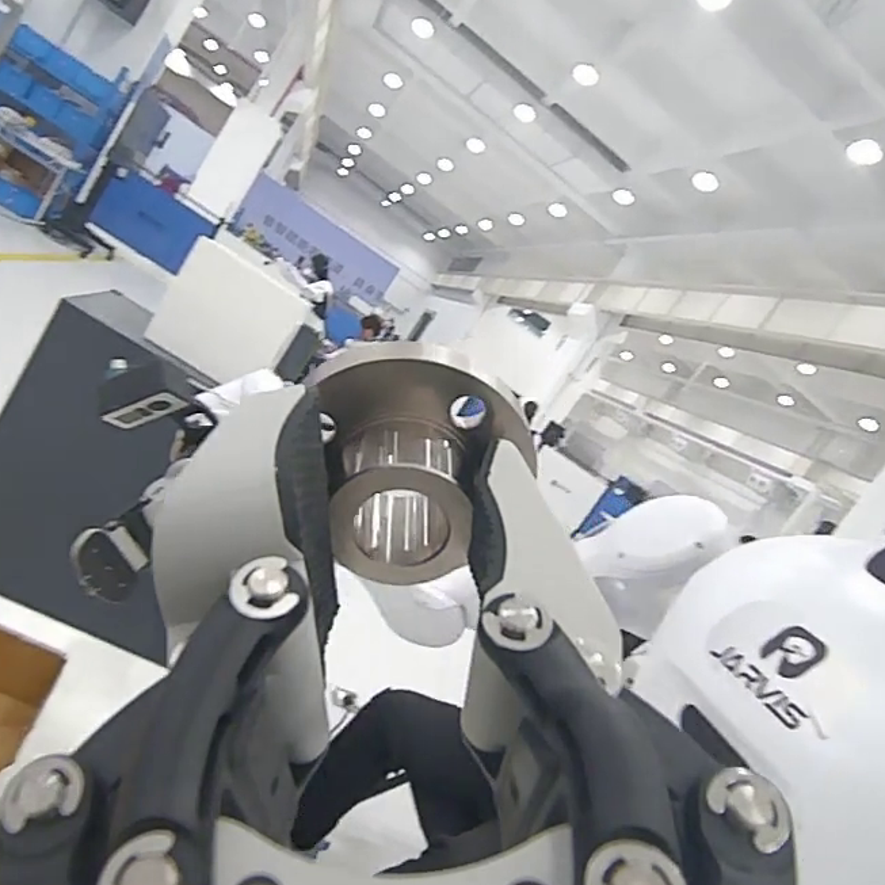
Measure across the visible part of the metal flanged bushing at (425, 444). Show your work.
True span ≈ 4.9 cm
Edges: (410, 344), (445, 573)
Apparent span = √((445 - 410)² + (573 - 344)²) = 232 px
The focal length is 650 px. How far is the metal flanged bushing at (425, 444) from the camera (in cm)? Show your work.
Depth = focal length · true span / apparent span = 650 · 4.9 / 232 = 13.7 cm
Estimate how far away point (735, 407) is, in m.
7.52
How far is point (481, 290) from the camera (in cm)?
760.2
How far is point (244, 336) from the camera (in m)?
1.36
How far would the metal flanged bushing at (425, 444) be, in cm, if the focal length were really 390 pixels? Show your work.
Depth = focal length · true span / apparent span = 390 · 4.9 / 232 = 8.2 cm
